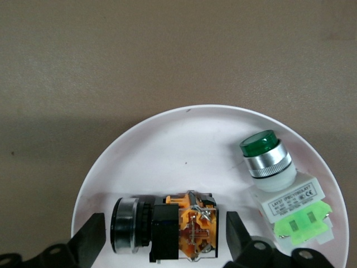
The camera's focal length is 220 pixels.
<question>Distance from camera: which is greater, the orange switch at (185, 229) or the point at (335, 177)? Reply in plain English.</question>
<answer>I think the point at (335, 177).</answer>
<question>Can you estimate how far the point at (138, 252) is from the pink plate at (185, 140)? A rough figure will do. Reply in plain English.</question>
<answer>Straight line: 9 centimetres.</answer>
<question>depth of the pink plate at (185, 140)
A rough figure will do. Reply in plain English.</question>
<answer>Around 15 centimetres.</answer>
